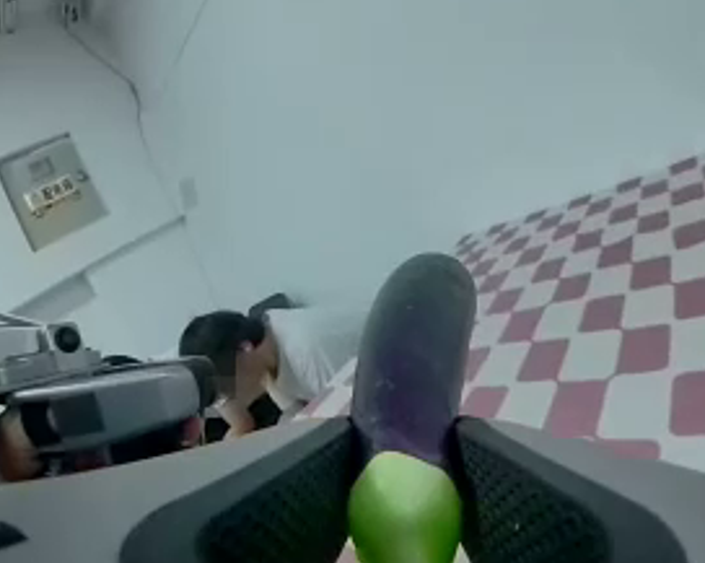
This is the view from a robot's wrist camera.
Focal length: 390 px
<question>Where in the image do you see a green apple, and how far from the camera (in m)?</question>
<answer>I don't see the green apple anywhere in the frame.</answer>
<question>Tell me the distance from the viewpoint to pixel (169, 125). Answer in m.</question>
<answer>2.020 meters</answer>
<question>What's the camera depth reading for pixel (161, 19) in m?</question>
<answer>1.601 meters</answer>
